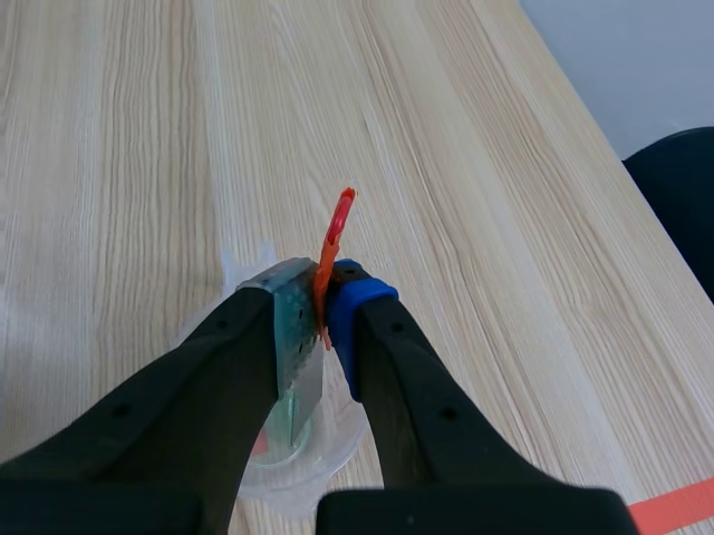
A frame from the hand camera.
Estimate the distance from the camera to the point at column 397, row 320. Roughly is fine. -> Roughly 10 cm.
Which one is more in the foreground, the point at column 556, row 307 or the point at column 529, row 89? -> The point at column 556, row 307.
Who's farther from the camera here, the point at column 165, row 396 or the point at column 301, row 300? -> The point at column 301, row 300.
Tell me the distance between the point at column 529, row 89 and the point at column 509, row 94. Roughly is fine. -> Roughly 3 cm.
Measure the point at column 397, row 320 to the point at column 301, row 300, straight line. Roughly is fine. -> Roughly 3 cm.
